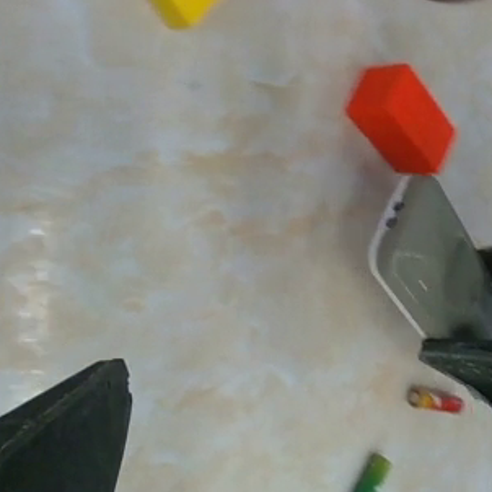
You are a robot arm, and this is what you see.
### Suppose a robot must pull the red-orange block at <399, 118>, not push it, so it ends up further off-centre in the image. Which side of the red-orange block at <399, 118> should the gripper hold, right or left?
Right

### Which image half, right or left, should the arm drop a lid in so it is on the other side from the red-orange block at <399, 118>?
Left

